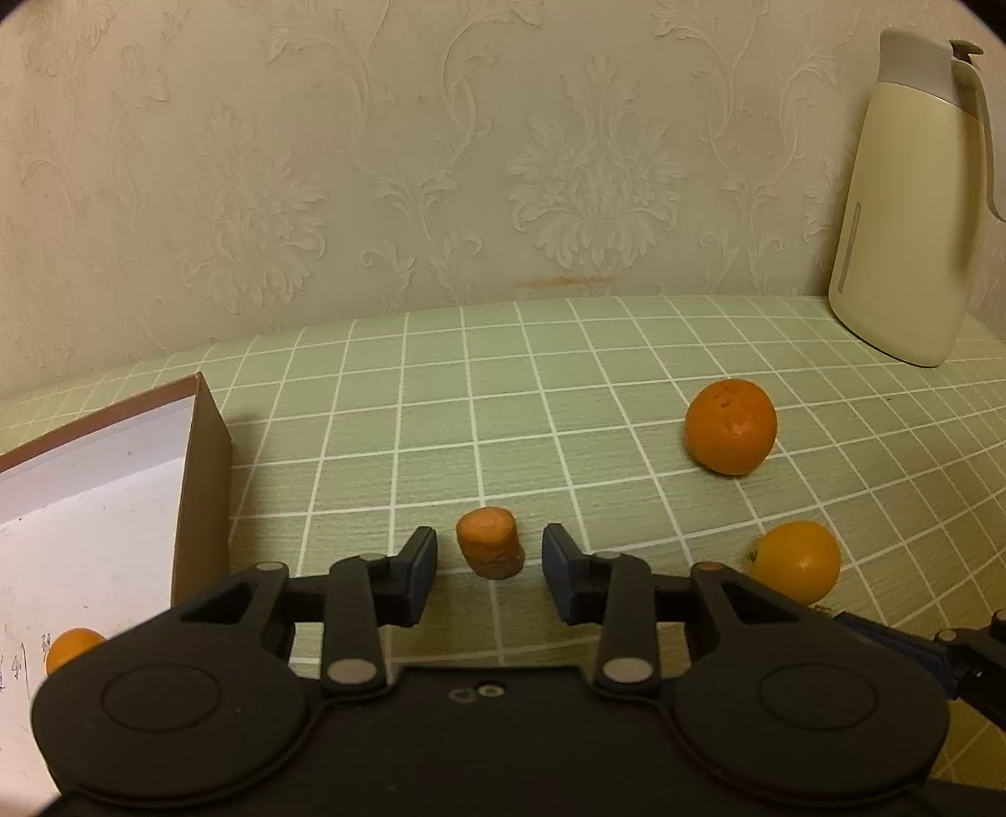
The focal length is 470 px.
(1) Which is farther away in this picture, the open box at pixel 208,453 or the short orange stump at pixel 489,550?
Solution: the open box
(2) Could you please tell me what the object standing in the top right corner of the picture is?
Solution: A thermal jug
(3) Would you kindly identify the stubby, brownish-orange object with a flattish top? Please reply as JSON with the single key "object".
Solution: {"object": "piece of carrot"}
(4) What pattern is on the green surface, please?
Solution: A grid of white lines
